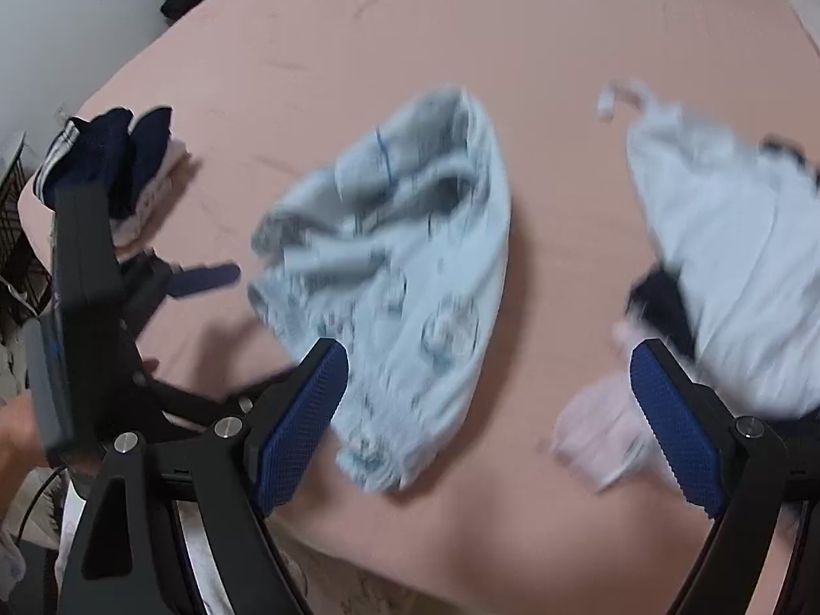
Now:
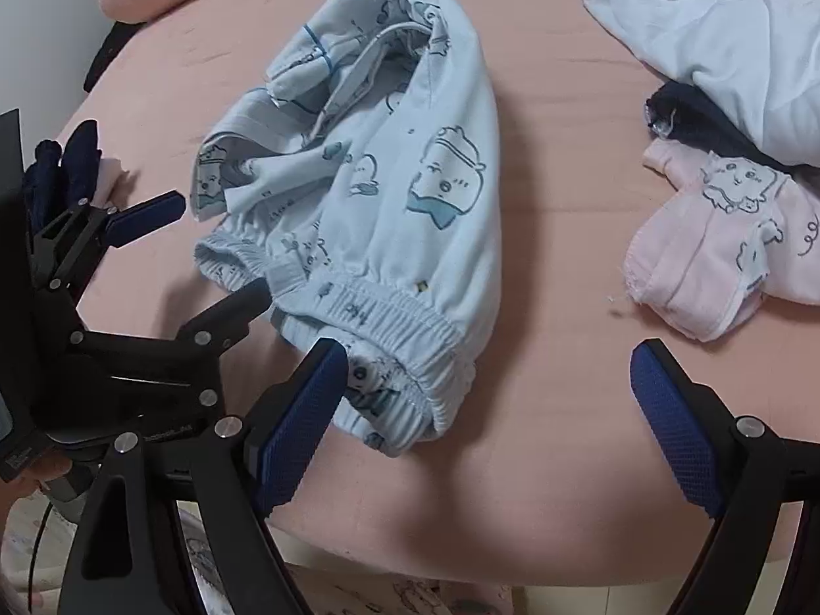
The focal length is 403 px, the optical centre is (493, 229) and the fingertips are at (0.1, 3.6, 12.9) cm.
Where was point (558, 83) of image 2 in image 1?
[573, 238]
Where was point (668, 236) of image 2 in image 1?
[593, 410]
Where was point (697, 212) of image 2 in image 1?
[618, 401]
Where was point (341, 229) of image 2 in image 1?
[369, 327]
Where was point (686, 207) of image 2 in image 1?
[614, 393]
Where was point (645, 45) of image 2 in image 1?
[657, 221]
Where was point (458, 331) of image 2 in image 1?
[429, 439]
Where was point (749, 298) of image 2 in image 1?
[632, 469]
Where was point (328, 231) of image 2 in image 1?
[359, 321]
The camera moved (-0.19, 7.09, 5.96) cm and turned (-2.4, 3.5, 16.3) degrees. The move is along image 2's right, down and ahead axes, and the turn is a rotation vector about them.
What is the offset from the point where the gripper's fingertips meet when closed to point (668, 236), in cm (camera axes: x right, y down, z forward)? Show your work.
Match in image 1: (593, 410)
Lens distortion: too large to triangulate
Depth by eye ≈ 14.8 cm
Right of the camera ≈ 6.9 cm
Down from the camera ≈ 0.3 cm
From the fingertips = (right, down, depth) − fingertips = (6.9, 0.3, 14.8) − (0.1, 3.6, 12.9) = (6.8, -3.3, 1.9) cm
Between the fingers? no
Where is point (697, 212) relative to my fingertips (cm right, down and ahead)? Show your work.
Match in image 1: (618, 401)
Lens distortion: too large to triangulate
Depth by eye ≈ 14.7 cm
Right of the camera ≈ 8.2 cm
Down from the camera ≈ -0.7 cm
From the fingertips = (right, down, depth) − fingertips = (8.2, -0.7, 14.7) − (0.1, 3.6, 12.9) = (8.1, -4.3, 1.8) cm
Between the fingers? no
